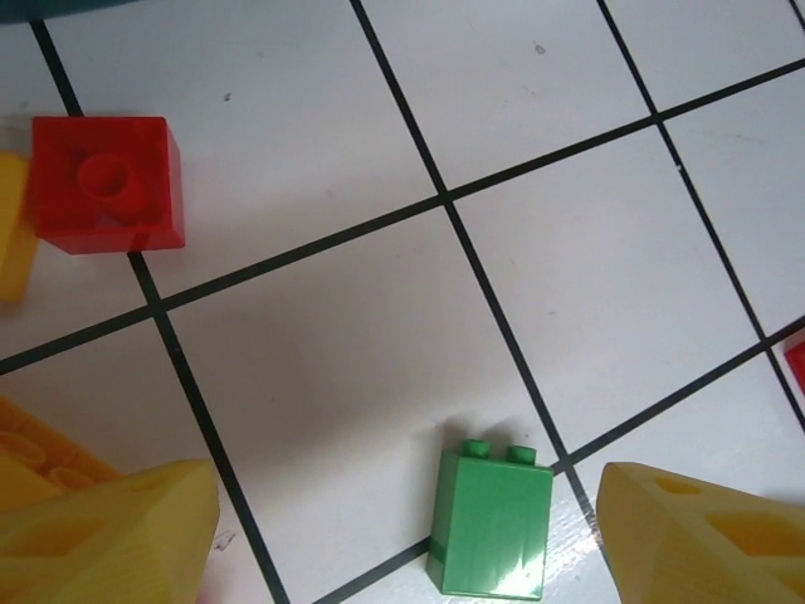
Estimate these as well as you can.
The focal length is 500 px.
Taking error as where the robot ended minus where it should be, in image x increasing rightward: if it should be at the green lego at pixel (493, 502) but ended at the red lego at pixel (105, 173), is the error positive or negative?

negative

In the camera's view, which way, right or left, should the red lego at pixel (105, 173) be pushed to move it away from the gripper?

left

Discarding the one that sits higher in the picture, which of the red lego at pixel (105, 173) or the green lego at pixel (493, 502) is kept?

the green lego

